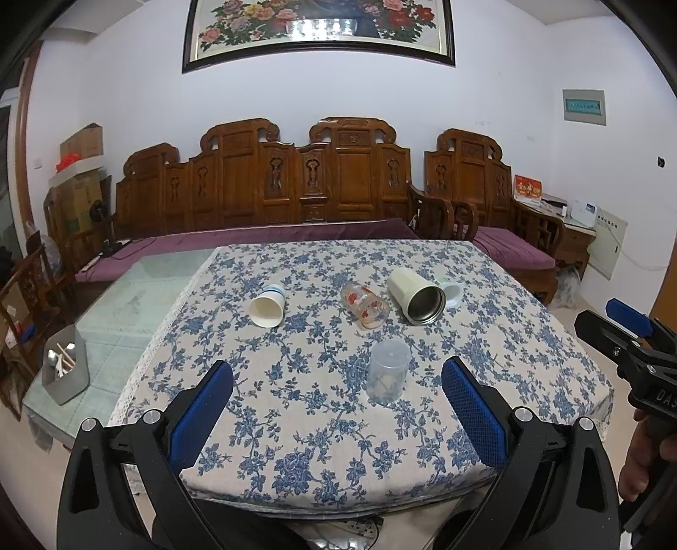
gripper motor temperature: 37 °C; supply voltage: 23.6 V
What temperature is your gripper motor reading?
37 °C

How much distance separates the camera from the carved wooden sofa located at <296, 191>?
about 146.7 cm

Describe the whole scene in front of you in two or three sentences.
I see a table with a blue and white floral cloth, holding several cups, some of them lying on their sides. Behind it are carved wooden seats with purple cushions, under a framed flower picture on a white wall. My two blue-padded gripper fingers are in the foreground, and a hand holds another black device at the right.

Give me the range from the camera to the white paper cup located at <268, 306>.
about 49.9 cm

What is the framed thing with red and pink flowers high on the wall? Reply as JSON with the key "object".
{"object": "framed flower picture"}

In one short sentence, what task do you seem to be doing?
I seem to be about to pick up or set upright the cups on the table.

